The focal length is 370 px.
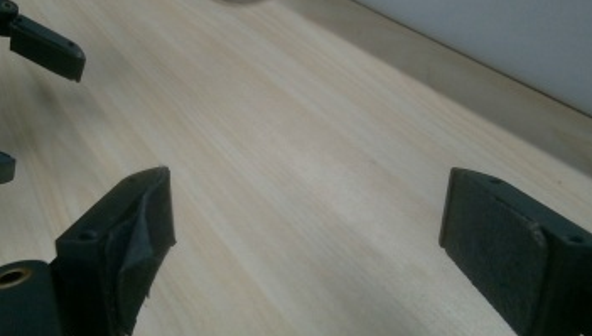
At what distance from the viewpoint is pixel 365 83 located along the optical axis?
0.207 metres

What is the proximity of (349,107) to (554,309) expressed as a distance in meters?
0.145

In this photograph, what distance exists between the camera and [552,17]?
0.503 feet

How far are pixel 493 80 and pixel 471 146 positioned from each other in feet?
0.145

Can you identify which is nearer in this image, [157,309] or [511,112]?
[157,309]

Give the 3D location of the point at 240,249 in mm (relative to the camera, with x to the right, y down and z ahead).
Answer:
(-26, 37, 168)

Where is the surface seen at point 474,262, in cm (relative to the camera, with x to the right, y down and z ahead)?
(4.2, 2.2, 8.8)

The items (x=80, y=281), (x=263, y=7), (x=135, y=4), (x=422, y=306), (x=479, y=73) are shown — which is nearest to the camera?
(x=80, y=281)

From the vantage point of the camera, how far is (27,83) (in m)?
0.248

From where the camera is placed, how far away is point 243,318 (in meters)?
0.153

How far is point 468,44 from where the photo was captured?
19.6 cm

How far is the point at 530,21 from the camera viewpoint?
6.34 inches

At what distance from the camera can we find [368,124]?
0.193 m

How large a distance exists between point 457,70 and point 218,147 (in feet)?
0.448

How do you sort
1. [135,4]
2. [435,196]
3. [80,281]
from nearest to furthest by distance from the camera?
[80,281] → [435,196] → [135,4]

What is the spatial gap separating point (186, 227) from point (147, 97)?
0.097 metres

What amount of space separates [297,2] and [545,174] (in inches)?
7.12

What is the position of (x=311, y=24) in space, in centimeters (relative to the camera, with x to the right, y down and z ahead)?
(1.0, -9.4, 23.9)

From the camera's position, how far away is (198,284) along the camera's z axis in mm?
163

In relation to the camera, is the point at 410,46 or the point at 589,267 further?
the point at 410,46

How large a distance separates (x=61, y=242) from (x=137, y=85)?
19.5cm

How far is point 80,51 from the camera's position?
0.669 feet
